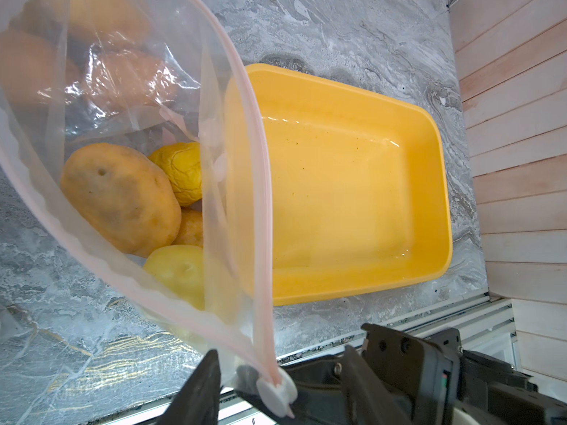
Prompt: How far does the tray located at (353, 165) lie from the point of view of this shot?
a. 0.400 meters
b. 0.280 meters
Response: a

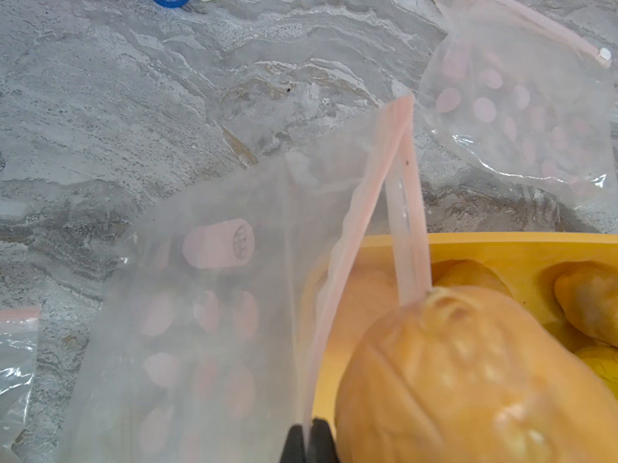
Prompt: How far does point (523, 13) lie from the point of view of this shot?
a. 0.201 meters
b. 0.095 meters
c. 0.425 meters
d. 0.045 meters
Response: c

